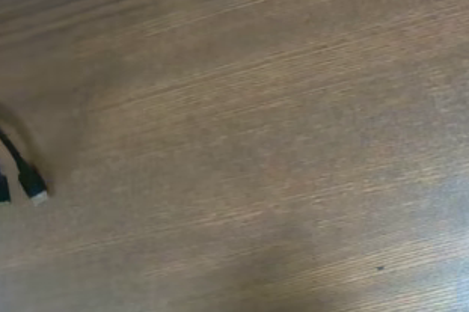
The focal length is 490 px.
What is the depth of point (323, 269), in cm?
36.4
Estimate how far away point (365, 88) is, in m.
0.36
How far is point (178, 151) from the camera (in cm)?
37.7
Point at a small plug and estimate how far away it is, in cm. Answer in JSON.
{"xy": [30, 180], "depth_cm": 39.4}
